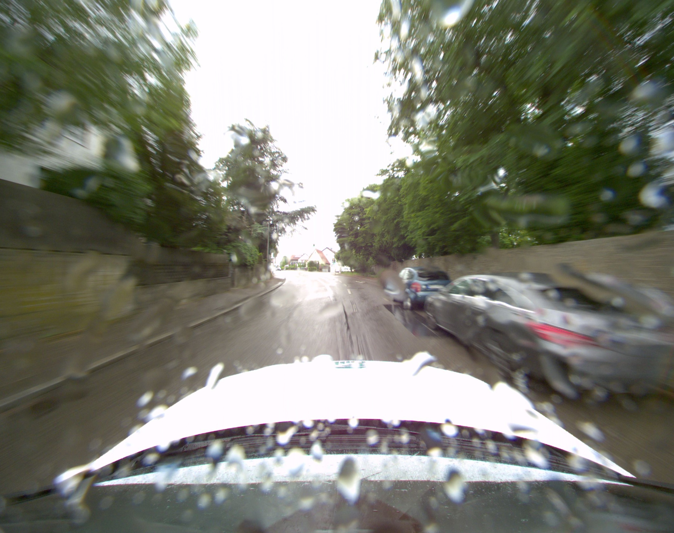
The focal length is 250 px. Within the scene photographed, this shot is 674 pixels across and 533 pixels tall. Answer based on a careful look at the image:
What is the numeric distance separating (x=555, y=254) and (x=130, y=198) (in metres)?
12.2

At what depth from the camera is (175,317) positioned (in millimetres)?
7355

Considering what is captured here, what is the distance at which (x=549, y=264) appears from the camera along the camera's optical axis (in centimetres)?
773

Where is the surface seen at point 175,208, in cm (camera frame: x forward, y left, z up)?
(975, 642, 215)

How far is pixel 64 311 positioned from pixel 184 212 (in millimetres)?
4553

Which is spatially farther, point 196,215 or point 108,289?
point 196,215

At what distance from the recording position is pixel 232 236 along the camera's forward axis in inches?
654

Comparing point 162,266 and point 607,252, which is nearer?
point 607,252

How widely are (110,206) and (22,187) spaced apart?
1.59 metres

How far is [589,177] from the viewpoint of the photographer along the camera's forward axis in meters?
6.39

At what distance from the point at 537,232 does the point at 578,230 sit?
1.05 metres

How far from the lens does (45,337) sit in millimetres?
4993

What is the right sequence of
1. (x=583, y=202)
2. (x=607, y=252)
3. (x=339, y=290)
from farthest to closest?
1. (x=339, y=290)
2. (x=583, y=202)
3. (x=607, y=252)

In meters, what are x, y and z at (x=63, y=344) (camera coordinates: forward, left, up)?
(4.86, 5.37, -1.51)

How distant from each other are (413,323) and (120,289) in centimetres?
873

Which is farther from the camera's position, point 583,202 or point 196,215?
point 196,215

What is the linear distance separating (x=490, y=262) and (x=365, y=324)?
7.33 m

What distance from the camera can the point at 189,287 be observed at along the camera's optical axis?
1021 cm

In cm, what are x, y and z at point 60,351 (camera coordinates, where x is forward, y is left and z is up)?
(437, 487, -148)

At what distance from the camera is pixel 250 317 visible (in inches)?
317

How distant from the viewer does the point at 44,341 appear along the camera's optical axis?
495 centimetres

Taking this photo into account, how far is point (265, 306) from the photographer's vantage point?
32.9ft

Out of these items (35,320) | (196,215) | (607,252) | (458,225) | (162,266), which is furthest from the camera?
(458,225)
